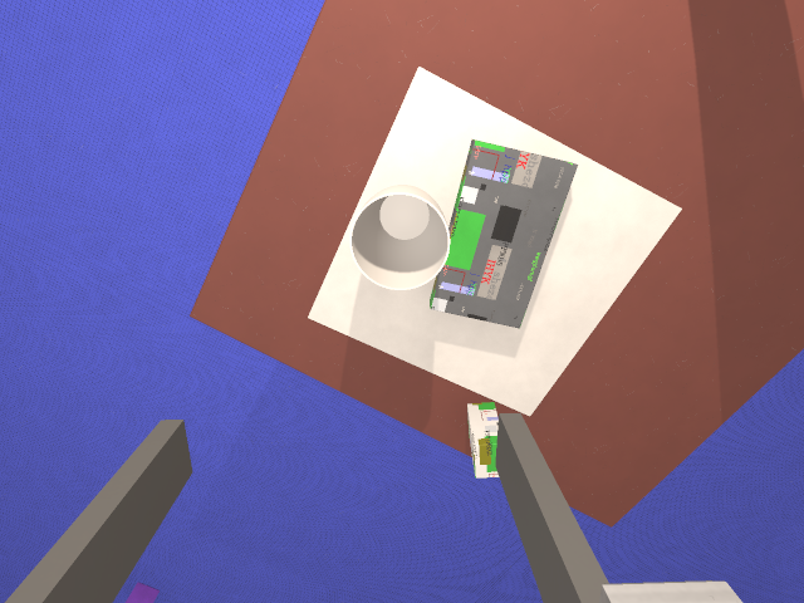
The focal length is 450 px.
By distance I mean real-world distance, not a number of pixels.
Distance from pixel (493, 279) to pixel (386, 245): 138 mm
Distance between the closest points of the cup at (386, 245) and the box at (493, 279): 18 mm
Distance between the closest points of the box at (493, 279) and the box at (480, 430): 136 mm
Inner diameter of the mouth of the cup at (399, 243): 93 mm
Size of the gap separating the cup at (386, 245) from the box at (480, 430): 246 mm
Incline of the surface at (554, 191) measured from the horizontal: 0°
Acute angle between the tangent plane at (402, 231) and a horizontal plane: 1°
